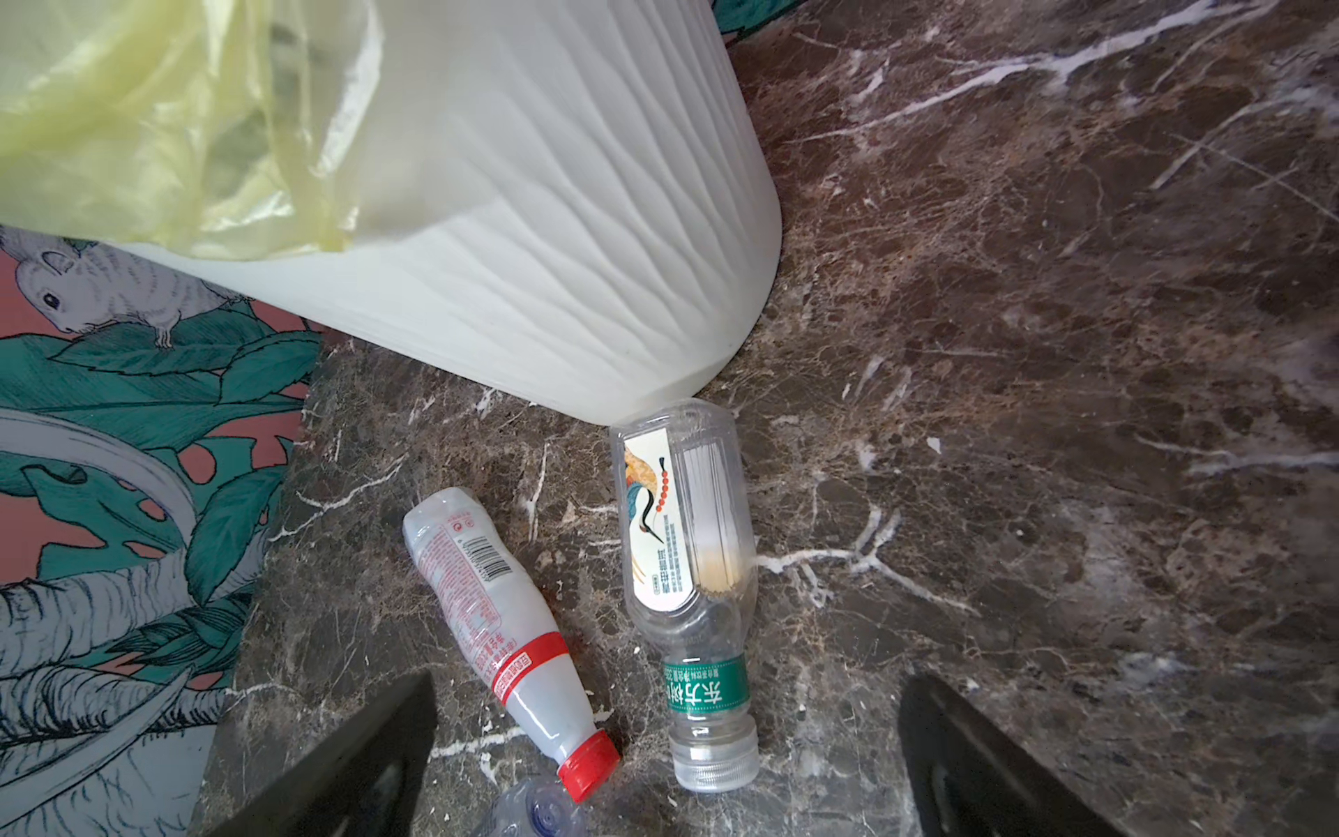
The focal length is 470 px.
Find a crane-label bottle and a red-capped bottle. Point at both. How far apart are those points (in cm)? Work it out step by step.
Crane-label bottle: at (681, 552), depth ≈ 21.1 cm
Red-capped bottle: at (492, 616), depth ≈ 27.7 cm
Difference across the image ≈ 12.0 cm
Depth difference = 27.7 - 21.1 = 6.6 cm
Straight-line distance = sqrt(difference across the image^2 + depth difference^2) = sqrt(12.0^2 + 6.6^2) = 13.7 cm
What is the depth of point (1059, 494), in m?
0.20
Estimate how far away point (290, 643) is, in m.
0.49
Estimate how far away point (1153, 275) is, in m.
0.20
